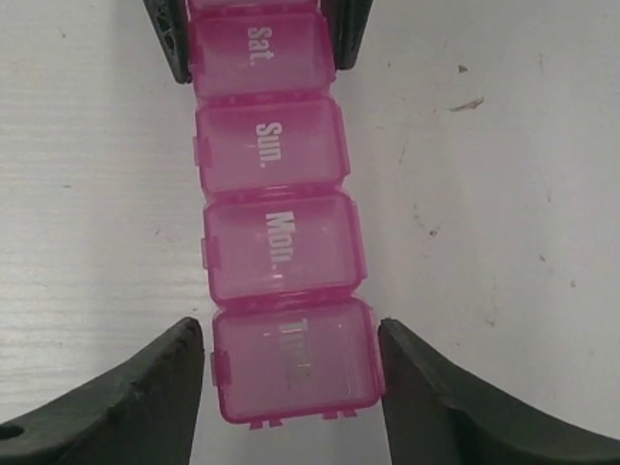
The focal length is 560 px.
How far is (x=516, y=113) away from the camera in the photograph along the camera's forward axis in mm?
240

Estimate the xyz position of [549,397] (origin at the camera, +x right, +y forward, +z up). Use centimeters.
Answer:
(9.5, 21.9, -6.6)

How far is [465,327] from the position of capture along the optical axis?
219 mm

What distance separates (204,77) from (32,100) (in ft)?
0.317

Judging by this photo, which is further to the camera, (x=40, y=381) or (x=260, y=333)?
(x=40, y=381)

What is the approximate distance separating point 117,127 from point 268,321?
0.392 feet

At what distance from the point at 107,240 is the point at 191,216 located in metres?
0.032

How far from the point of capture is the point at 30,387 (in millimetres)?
192

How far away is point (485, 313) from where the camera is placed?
221 millimetres

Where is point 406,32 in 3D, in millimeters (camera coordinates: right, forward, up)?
(41, 239, 84)

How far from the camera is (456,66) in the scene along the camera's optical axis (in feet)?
0.787

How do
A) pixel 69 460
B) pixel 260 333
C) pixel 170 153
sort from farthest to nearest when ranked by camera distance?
pixel 170 153, pixel 260 333, pixel 69 460

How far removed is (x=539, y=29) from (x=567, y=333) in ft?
0.432

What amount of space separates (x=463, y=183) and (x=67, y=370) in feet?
0.556

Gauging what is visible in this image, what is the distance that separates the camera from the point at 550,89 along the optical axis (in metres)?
0.244

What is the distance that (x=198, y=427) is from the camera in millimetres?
198

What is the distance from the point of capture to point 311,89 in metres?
0.156

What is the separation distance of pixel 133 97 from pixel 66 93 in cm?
2.5

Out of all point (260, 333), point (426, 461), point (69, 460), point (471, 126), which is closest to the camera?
point (69, 460)

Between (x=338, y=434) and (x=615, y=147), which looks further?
(x=615, y=147)

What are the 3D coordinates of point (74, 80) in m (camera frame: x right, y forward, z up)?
(-0.091, 0.215, 0.059)

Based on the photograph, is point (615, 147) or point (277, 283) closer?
point (277, 283)

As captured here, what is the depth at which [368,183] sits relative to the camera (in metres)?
0.224
